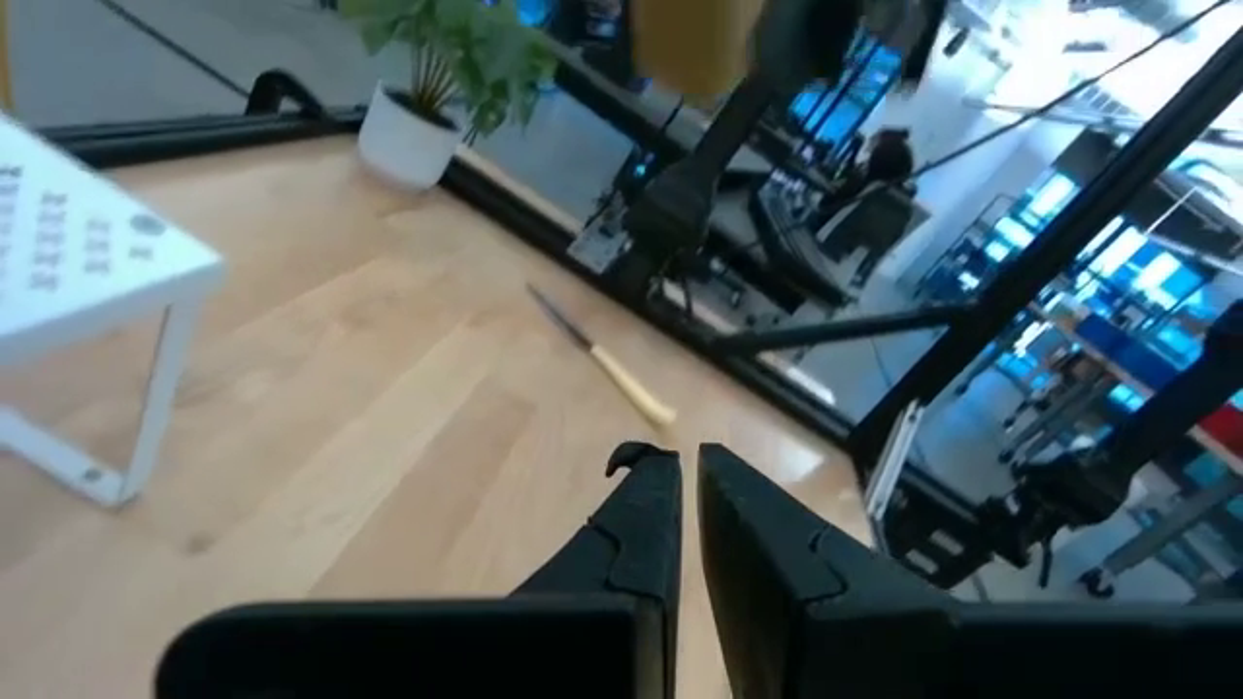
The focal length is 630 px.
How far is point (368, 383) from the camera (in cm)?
42.2
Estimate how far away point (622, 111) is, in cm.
113.4
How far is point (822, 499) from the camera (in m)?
0.660
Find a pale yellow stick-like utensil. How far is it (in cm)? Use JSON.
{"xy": [657, 414], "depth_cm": 58.9}
